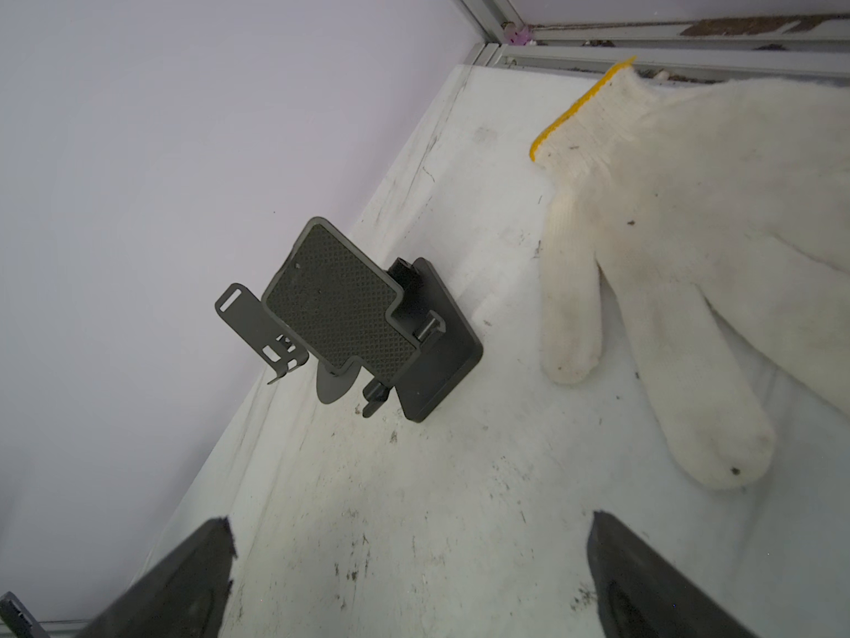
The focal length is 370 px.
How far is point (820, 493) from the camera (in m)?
0.113
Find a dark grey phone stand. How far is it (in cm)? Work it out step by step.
Location: (342, 310)
Opposite edges: (291, 250), (430, 412)
Size in the image = sqrt((430 - 291)^2 + (412 - 250)^2) = 213 px
True size ≈ 12.8 cm
Distance = focal length * true size / size in the image = 370 * 12.8 / 213 = 22.2 cm
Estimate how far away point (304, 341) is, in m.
0.233
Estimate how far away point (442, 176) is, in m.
0.345
